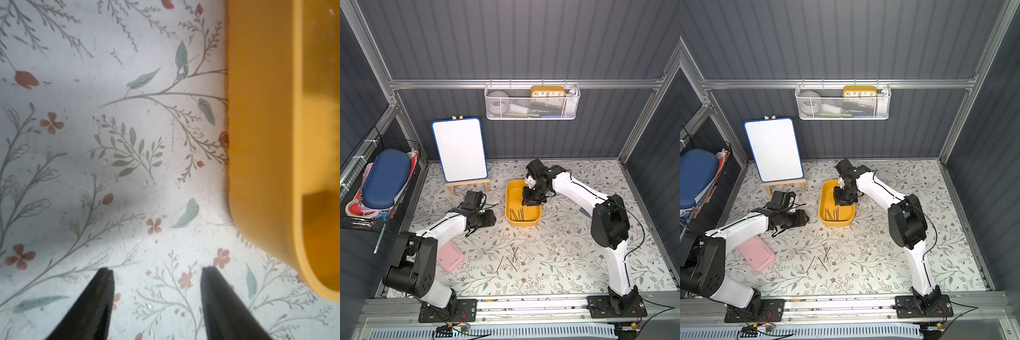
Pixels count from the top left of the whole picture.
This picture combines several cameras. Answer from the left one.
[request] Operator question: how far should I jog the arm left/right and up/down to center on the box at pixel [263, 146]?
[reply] right: 67 mm; up: 46 mm
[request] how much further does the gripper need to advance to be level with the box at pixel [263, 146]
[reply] 50 mm
